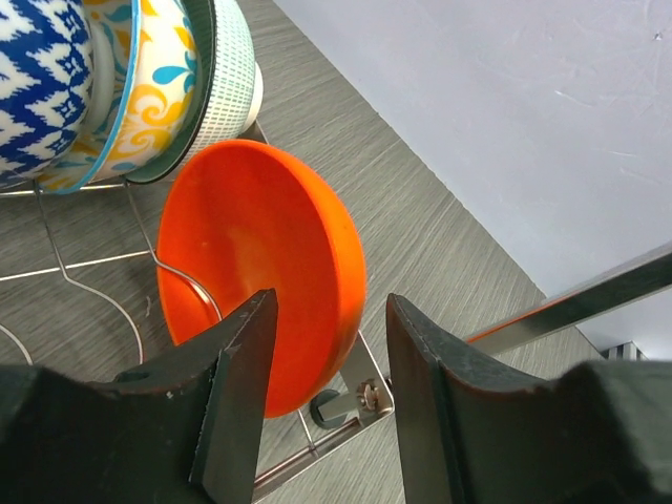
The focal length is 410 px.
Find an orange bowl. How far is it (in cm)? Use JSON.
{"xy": [253, 221], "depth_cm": 18.6}
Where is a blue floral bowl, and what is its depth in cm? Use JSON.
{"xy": [45, 36], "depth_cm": 13.4}
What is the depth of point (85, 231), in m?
0.232
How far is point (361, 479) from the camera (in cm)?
24.9
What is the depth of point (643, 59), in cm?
36.7
